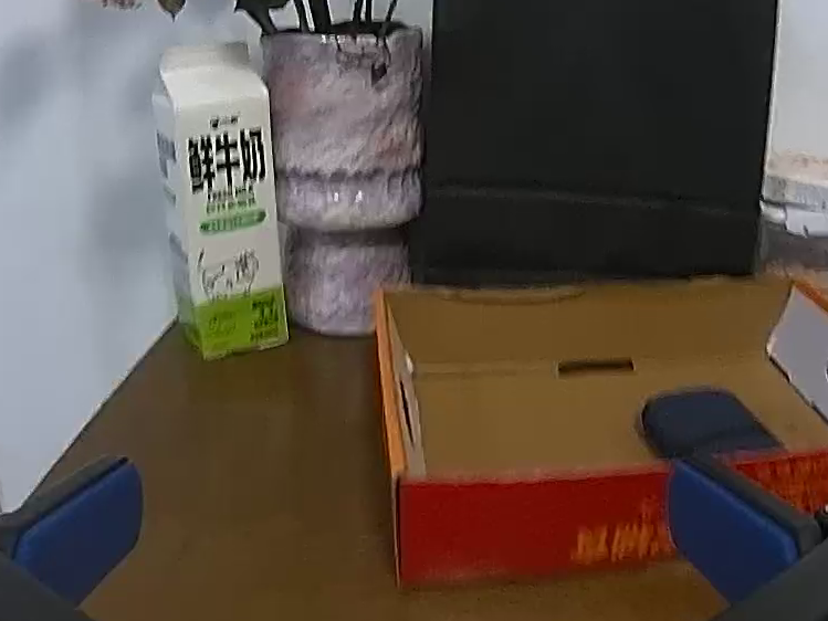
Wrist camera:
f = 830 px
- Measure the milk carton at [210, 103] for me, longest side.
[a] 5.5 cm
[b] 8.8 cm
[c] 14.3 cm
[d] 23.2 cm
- [d] 23.2 cm
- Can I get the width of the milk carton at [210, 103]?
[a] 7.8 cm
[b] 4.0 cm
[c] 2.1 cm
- [a] 7.8 cm
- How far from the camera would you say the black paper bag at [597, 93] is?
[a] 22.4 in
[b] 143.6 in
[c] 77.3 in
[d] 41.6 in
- [a] 22.4 in
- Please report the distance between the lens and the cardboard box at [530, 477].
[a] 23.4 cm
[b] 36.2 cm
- [b] 36.2 cm
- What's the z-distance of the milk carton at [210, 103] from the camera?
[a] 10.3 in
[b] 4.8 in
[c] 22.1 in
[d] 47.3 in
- [c] 22.1 in
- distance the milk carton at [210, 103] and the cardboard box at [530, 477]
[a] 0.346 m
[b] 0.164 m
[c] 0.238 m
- [a] 0.346 m
